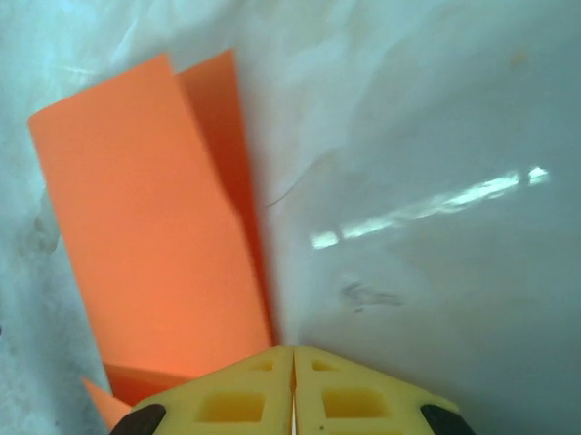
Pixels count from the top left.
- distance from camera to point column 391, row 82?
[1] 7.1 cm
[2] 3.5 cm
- [1] 7.1 cm
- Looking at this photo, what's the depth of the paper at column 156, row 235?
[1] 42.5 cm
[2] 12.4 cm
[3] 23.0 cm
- [2] 12.4 cm
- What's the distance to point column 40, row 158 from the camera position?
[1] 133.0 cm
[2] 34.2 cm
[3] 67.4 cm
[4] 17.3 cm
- [4] 17.3 cm
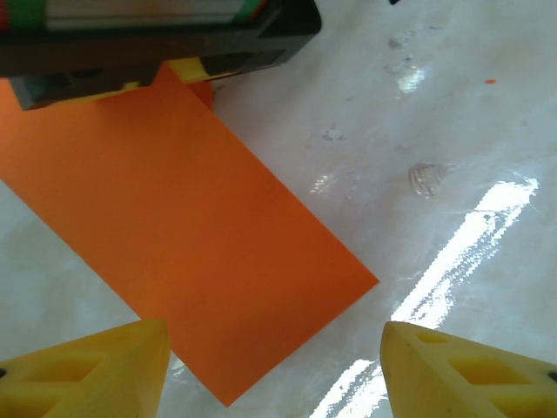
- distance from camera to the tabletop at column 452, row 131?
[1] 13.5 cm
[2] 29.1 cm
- [1] 13.5 cm
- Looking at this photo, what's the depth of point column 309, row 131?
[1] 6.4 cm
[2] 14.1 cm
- [2] 14.1 cm
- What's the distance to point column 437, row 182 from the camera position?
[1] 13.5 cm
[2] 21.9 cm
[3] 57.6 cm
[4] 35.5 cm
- [1] 13.5 cm
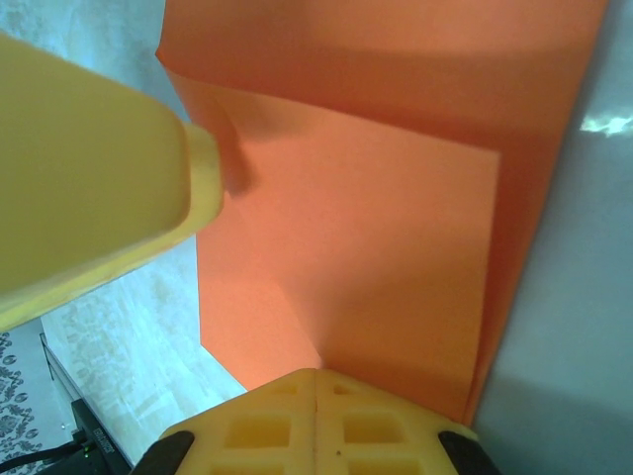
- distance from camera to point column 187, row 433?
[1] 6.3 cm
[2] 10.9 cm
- [1] 6.3 cm
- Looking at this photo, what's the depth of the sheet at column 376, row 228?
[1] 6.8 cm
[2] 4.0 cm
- [1] 6.8 cm
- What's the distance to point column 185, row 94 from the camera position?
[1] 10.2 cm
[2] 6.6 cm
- [1] 10.2 cm
